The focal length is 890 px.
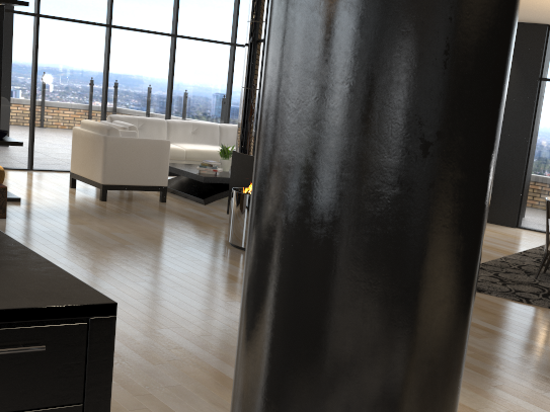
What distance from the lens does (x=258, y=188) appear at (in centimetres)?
330

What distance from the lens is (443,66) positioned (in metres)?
3.00

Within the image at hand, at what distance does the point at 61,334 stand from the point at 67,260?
17.8 feet

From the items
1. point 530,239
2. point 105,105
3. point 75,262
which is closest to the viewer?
point 75,262

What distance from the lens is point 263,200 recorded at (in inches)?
129

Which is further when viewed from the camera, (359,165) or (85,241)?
(85,241)

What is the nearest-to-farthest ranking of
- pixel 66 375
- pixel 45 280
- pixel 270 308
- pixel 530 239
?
pixel 66 375 → pixel 45 280 → pixel 270 308 → pixel 530 239

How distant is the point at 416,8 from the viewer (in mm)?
2969

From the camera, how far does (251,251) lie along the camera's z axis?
11.0 feet

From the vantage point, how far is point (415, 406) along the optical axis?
3.18m

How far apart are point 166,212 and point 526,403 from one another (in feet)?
20.0

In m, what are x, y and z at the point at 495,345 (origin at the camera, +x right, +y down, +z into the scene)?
(1.51, 0.96, 5.98)

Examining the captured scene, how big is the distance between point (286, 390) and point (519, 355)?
9.92 feet

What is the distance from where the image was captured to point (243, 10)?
1392 cm

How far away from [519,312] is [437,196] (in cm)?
433

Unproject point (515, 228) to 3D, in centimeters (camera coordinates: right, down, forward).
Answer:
(331, 30, 1211)

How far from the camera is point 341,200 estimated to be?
122 inches

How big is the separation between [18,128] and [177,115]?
2.33m

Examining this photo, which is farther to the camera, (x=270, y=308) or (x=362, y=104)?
(x=270, y=308)

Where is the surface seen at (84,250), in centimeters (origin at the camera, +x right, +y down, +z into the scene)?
(-160, 39, 773)

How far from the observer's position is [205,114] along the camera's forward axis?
45.5ft

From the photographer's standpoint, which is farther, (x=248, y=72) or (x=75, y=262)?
(x=248, y=72)

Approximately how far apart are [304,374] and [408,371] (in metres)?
0.38
